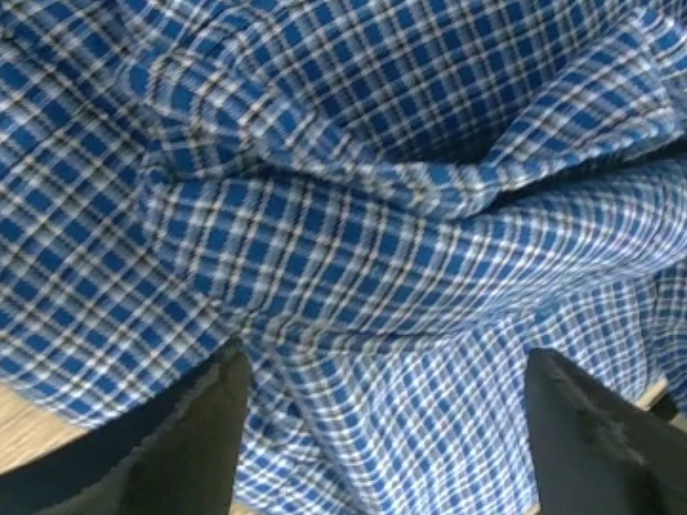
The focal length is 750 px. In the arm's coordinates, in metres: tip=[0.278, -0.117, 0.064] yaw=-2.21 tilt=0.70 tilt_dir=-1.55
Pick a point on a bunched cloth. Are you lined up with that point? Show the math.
Bunched cloth: pixel (370, 90)
Spot straight below the gripper: (369, 336)
Error right in the image ≈ 0.010 m
Error up in the image ≈ 0.047 m
Image right, in the arm's axes = (cos(yaw), sin(yaw)) = (cos(-2.21), sin(-2.21)) = (-0.597, -0.803)
Image up, in the arm's axes = (-sin(yaw), cos(yaw)) = (0.803, -0.597)
Move = error right × image right + error up × image up = 0.010 × (-0.597, -0.803) + 0.047 × (0.803, -0.597) = (0.032, -0.036) m
New position = tip + move = (0.278, -0.117) + (0.032, -0.036) = (0.310, -0.153) m
Length of the move = √(0.032² + (-0.036)²) = 0.048 m
Lined up (within 0.02 m)? 0.048 ≥ 0.02, so no
